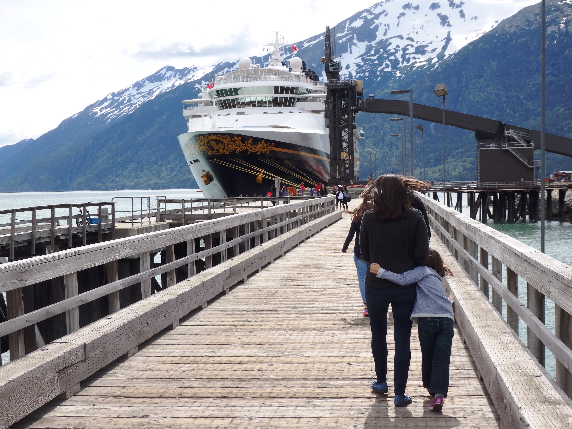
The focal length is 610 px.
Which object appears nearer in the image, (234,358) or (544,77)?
(234,358)

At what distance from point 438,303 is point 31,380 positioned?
282 centimetres

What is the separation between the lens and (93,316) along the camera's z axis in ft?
49.5

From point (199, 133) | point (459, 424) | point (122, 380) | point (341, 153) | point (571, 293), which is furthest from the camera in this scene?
point (341, 153)

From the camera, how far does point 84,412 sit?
4.34 metres

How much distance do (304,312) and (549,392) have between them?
4.45m

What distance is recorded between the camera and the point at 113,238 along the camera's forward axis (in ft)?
73.9

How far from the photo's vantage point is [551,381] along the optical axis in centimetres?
368

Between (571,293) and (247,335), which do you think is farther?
(247,335)

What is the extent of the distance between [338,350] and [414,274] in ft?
6.68

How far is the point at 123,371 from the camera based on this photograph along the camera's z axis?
5305 mm

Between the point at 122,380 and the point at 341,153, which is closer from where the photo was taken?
the point at 122,380

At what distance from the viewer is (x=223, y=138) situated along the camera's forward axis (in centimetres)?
4950

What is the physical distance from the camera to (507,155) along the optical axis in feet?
228

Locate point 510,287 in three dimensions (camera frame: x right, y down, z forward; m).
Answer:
(1.69, 0.55, 4.60)

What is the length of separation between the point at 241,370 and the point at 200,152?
47359mm

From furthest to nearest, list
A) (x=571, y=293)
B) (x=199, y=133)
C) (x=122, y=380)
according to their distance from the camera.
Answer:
1. (x=199, y=133)
2. (x=122, y=380)
3. (x=571, y=293)

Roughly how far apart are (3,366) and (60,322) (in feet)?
36.0

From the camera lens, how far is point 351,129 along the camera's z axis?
6034 centimetres

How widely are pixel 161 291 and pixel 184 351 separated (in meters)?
1.38

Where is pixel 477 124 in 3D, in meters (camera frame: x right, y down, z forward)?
(22.11, -10.40, 70.38)

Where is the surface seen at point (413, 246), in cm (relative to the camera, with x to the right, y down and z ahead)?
(89, 23, 424)

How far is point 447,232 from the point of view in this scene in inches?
441
